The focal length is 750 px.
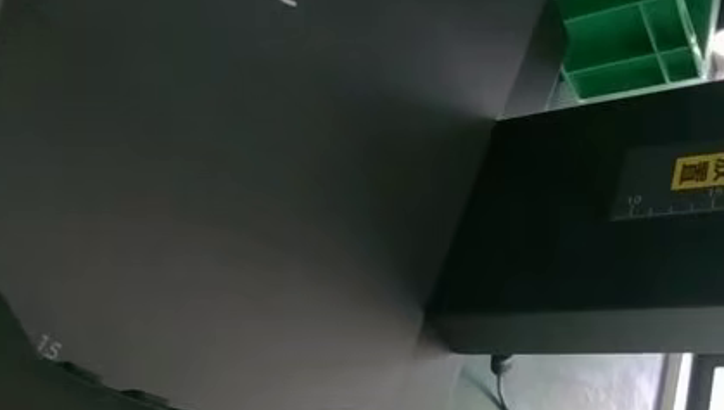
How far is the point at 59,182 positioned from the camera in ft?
0.737

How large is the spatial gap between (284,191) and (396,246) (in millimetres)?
74

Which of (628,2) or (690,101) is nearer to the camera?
(690,101)

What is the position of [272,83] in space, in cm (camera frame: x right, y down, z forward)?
(-3.3, -4.5, 29.7)

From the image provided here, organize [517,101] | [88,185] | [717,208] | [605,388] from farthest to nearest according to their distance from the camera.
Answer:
[605,388]
[517,101]
[717,208]
[88,185]

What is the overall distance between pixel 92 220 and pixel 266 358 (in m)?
0.082

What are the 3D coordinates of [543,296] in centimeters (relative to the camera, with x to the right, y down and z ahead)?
(8.3, 4.1, 32.9)

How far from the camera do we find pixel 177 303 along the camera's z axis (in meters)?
0.250

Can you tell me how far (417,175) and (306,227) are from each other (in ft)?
0.280

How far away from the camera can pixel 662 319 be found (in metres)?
0.293

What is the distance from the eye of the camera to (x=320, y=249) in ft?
1.012

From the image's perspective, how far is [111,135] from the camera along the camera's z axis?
0.787ft

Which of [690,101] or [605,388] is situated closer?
[690,101]

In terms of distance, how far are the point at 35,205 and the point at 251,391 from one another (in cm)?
9.8

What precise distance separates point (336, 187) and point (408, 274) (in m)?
0.062

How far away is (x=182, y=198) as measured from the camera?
0.258 metres

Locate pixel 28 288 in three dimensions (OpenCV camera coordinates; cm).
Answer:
(-8.9, 2.3, 21.3)

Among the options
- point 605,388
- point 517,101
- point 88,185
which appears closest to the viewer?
point 88,185

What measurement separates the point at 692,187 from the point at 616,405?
0.367 meters

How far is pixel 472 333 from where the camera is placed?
35.5 cm

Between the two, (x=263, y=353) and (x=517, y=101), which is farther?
(x=517, y=101)

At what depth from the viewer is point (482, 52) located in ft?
1.431

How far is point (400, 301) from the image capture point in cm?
34.7
